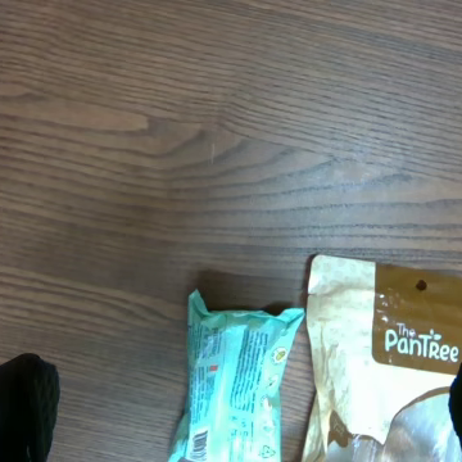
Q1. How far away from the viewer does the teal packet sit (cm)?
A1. Approximately 26.7 centimetres

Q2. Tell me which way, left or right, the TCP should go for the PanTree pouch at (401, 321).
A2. Right

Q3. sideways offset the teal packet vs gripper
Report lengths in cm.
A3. Left 0.7 centimetres

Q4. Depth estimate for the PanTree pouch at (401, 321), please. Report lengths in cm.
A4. Approximately 27.4 centimetres

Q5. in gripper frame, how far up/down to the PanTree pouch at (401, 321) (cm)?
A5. Down 10.1 centimetres

